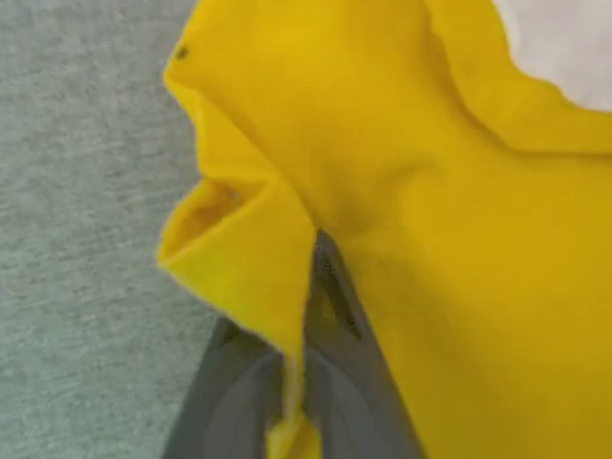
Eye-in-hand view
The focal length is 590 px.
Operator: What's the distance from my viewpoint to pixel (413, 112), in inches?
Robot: It's 3.9 inches away.
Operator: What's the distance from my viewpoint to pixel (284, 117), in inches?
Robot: It's 3.9 inches away.
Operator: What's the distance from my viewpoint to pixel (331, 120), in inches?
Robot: It's 3.9 inches away.
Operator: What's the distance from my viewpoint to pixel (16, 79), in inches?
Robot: It's 4.0 inches away.
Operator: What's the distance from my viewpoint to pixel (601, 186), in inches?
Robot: It's 4.0 inches away.
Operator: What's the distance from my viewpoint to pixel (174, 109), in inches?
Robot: It's 4.2 inches away.
